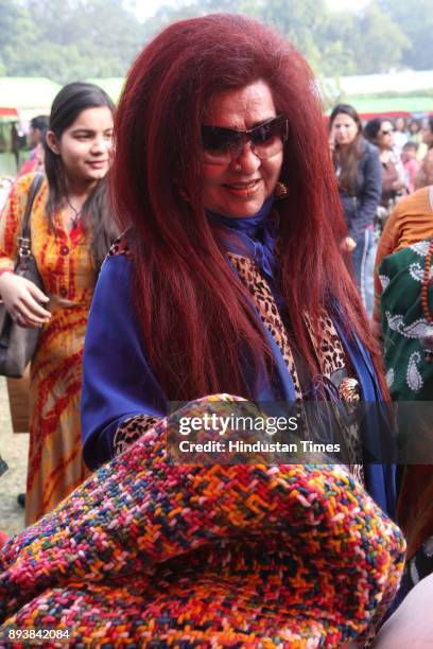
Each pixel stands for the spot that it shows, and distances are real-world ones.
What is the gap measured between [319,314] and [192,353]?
1.13 ft

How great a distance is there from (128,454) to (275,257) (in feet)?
2.68

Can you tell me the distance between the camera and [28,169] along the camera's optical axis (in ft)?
27.2

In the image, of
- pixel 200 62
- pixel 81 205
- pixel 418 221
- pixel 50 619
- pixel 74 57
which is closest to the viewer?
pixel 50 619

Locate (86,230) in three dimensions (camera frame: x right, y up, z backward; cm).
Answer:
(-54, 39, -329)

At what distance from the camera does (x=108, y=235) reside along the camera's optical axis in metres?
3.28

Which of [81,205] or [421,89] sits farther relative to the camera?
[421,89]

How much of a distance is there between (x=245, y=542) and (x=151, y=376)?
23.1 inches

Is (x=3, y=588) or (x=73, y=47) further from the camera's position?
(x=73, y=47)

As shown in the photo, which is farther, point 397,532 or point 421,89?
point 421,89

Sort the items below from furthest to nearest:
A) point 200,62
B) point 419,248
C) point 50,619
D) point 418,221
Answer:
1. point 418,221
2. point 419,248
3. point 200,62
4. point 50,619

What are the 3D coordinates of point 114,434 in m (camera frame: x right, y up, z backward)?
(-0.18, -0.19, -1.39)

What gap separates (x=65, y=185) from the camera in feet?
11.3

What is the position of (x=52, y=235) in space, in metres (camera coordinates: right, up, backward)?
(-0.68, 0.37, -3.31)

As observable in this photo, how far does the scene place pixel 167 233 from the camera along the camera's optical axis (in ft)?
5.05

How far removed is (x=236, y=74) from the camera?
4.97 ft

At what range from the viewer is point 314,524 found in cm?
86

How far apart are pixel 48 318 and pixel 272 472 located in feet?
7.43

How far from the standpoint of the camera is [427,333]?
2.16 m

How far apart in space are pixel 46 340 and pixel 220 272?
2.02m

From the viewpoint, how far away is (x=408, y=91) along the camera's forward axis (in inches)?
1002

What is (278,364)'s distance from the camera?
152 centimetres

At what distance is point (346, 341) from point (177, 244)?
43 centimetres
